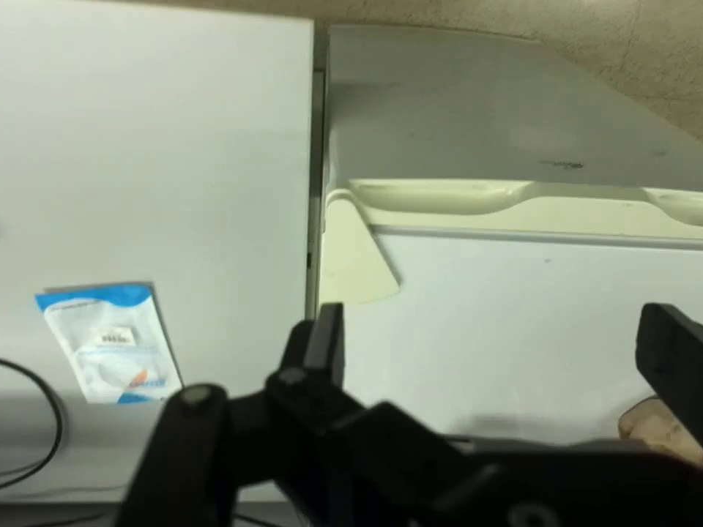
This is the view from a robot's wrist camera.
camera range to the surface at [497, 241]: 49.1 cm
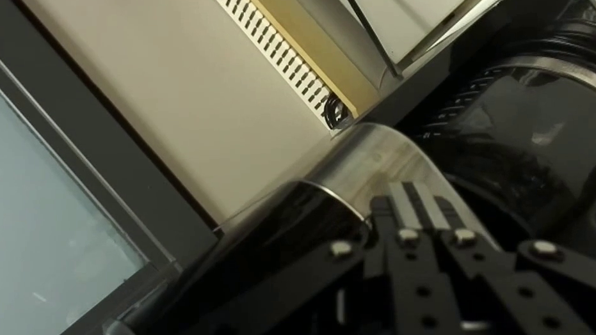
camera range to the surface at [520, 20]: 31.4 cm
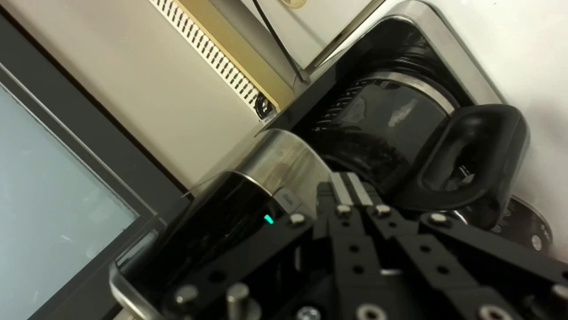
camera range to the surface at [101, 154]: 51.3 cm
